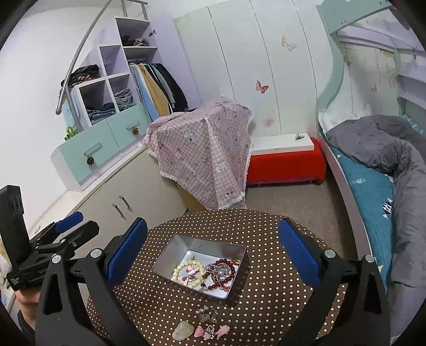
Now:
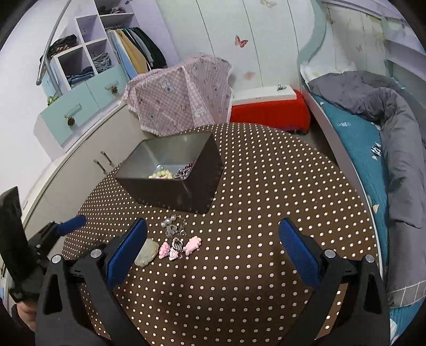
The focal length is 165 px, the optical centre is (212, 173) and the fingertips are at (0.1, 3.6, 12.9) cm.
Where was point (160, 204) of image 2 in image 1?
[193, 293]
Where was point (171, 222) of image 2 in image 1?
[204, 311]
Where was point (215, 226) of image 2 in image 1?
[241, 318]
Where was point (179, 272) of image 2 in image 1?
out of view
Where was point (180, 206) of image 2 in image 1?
[211, 298]
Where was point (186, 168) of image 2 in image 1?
[216, 262]
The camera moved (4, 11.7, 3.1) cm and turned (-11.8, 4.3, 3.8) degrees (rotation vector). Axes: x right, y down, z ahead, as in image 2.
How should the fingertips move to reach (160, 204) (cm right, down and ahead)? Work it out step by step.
Match in image 1: (193, 293)
Lens distortion: too large to triangulate
Depth: about 23.3 cm
Right of the camera: about -7.6 cm
Down from the camera: about 4.5 cm
From the fingertips = (right, down, depth) - fingertips = (-7.6, 4.5, 23.3) - (0.1, 3.6, 12.9) = (-7.7, 0.9, 10.4) cm
Between the fingers? no
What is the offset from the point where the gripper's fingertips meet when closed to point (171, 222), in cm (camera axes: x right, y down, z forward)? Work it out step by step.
Match in image 1: (204, 311)
Lens distortion: too large to triangulate
Depth: about 21.5 cm
Right of the camera: about -5.6 cm
Down from the camera: about 6.6 cm
From the fingertips = (right, down, depth) - fingertips = (-5.6, 6.6, 21.5) - (0.1, 3.6, 12.9) = (-5.7, 3.0, 8.6) cm
Between the fingers? no
